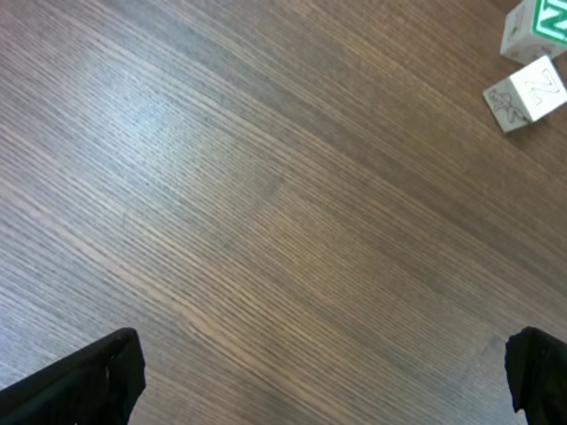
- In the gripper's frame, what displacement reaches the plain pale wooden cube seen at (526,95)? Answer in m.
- 0.115 m right, 0.036 m up and 0.162 m forward
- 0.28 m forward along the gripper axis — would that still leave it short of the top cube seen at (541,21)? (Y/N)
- N
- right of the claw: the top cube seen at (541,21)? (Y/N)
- Y
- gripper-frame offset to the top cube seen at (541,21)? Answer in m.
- 0.125 m right, 0.075 m up and 0.184 m forward
